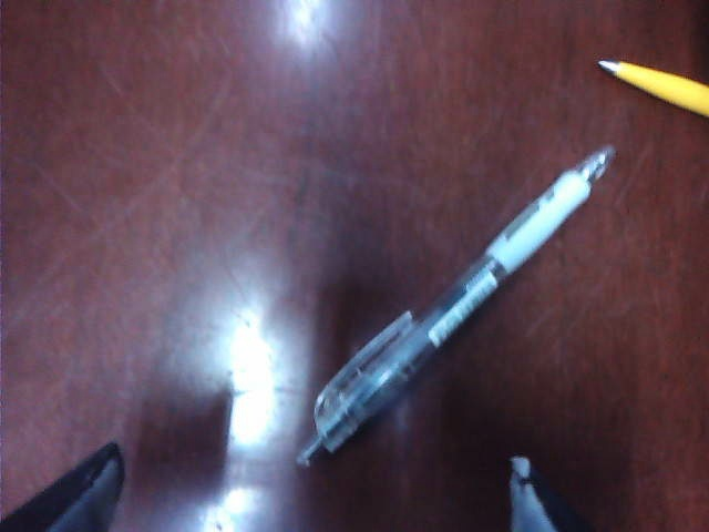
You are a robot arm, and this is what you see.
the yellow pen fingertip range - 0.178 metres
